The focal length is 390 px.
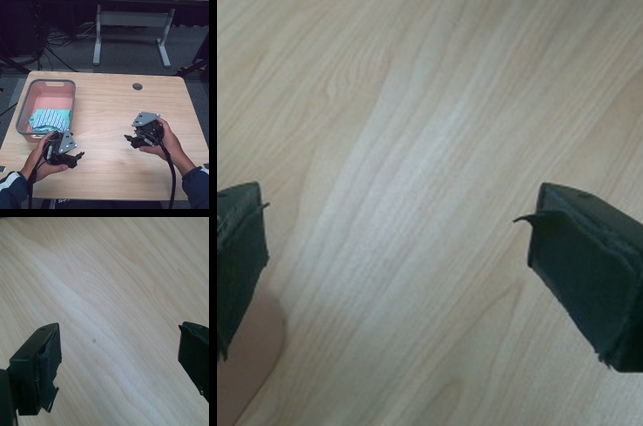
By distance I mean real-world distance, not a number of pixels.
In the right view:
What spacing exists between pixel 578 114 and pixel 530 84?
1.26 inches

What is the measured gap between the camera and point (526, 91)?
223mm

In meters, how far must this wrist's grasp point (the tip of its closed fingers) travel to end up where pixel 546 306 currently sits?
0.09

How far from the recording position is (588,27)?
0.24 m

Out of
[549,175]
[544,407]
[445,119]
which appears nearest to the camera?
[544,407]

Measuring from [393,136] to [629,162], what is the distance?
0.12 meters

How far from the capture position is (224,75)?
0.27 meters

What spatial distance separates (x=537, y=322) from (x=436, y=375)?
0.05m

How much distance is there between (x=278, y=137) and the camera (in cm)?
23.2

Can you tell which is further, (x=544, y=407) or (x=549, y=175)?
(x=549, y=175)

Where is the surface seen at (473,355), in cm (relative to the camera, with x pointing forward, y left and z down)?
(16.9, -1.8, 6.1)

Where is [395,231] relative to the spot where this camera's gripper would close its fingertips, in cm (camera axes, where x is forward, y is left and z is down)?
(8.4, 1.0, 0.7)

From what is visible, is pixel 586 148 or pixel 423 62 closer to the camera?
pixel 586 148

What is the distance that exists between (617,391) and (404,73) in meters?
0.20

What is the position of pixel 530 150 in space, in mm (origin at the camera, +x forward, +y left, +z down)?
(207, -50, -32)

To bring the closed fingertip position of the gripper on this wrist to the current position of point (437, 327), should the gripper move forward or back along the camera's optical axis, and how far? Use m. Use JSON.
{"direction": "forward", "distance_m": 0.063}

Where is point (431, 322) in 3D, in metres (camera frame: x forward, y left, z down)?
(0.176, 0.000, 0.049)

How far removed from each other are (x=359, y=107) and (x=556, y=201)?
0.545 feet

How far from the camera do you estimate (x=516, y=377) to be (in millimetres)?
164

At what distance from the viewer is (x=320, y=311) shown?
18.2 cm

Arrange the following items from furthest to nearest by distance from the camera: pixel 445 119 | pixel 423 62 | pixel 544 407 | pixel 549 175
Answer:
pixel 423 62 → pixel 445 119 → pixel 549 175 → pixel 544 407

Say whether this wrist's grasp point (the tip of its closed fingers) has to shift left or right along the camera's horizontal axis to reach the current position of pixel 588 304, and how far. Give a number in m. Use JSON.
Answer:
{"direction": "right", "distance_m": 0.041}

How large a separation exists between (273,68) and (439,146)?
143 mm

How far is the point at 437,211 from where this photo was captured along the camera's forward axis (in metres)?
0.20

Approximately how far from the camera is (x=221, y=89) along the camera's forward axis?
0.853 feet

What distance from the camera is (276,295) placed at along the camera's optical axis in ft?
0.62

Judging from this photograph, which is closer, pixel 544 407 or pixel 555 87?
pixel 544 407
